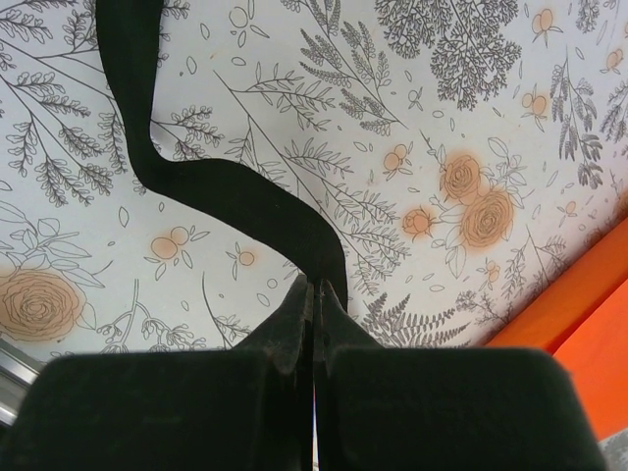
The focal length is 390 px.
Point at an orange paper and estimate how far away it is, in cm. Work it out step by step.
Position in the image: (550, 319)
Endpoints: (556, 281), (588, 315)
Apparent size = √((588 - 556)² + (315 - 281)²) = 47 px
True size ≈ 3.3 cm
Depth = focal length · true size / apparent size = 390 · 3.3 / 47 = 27.4 cm
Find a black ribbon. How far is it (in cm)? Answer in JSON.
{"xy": [226, 190], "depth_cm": 19.1}
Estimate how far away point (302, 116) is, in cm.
19.2
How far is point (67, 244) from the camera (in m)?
0.177
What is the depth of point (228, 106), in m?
0.179
